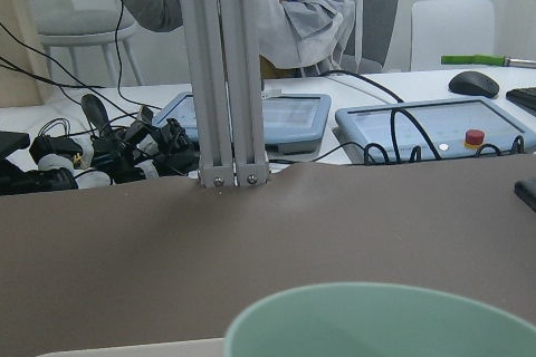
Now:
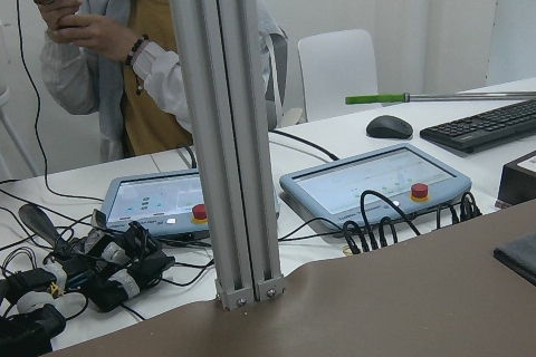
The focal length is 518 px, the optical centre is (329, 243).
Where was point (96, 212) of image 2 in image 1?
[144, 108]
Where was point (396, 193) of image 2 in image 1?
[451, 139]
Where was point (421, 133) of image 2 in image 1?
[508, 94]
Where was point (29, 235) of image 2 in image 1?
[92, 129]
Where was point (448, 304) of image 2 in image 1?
[435, 222]
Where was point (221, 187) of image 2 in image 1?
[202, 45]
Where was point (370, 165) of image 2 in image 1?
[433, 112]
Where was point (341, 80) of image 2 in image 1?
[453, 45]
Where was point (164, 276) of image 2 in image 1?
hidden
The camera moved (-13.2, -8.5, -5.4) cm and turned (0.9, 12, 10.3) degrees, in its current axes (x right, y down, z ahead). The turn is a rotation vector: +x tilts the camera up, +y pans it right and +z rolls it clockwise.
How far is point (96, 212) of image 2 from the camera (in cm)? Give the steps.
Match in image 1: (144, 108)
Lens distortion: small
With the camera's turn undone = (144, 108) rotated by (-0.9, -12, -10.3) degrees = (-13, 152)
Parallax in x = -13 − 96 = -109 px
Pixels from centre = -13 − 329 = -342 px
Depth = (focal length × move right − pixels from centre × move ahead) / parallax = (518 × (-13.2) − (-342) × (-5.4)) / (-109) = (-6837.6 − 1846.8) / (-109) = -8684.4 / (-109) = 79.7 cm
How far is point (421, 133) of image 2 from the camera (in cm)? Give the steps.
Match in image 1: (508, 94)
Lens distortion: small
With the camera's turn undone = (508, 94) rotated by (-0.9, -12, -10.3) degrees = (366, 90)
Parallax in x = 366 − 421 = -55 px
Pixels from centre = 366 − 329 = 37 px
Depth = (focal length × move right − pixels from centre × move ahead) / parallax = (518 × (-13.2) − 37 × (-5.4)) / (-55) = (-6837.6 − (-199.8)) / (-55) = -6637.8 / (-55) = 120.7 cm
